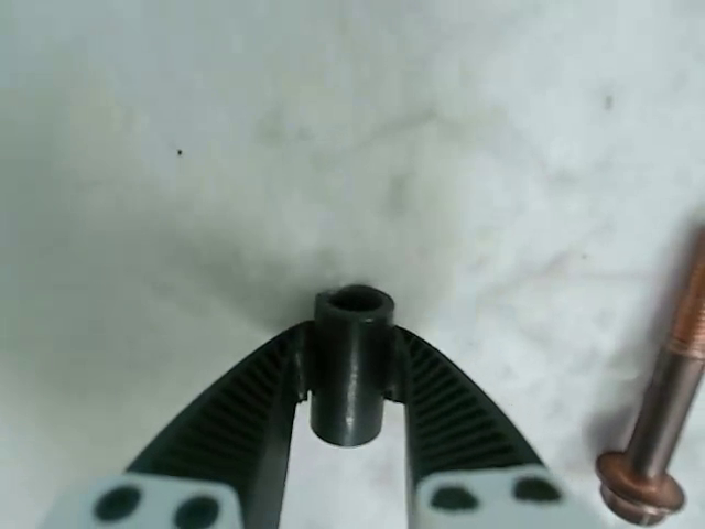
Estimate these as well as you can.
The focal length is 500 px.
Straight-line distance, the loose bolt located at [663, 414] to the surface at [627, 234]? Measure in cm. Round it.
around 5 cm

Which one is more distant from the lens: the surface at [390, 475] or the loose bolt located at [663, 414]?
the surface at [390, 475]

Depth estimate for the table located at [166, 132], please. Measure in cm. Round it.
around 11 cm

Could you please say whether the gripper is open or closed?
The gripper is closed around an object.

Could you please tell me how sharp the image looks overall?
Somewhat soft and blurry.

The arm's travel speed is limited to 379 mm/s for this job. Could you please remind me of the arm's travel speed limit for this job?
379 mm/s

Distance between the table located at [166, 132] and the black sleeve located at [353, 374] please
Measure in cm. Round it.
around 7 cm

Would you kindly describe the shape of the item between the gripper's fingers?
It is a cylinder with an opening at its upper end.

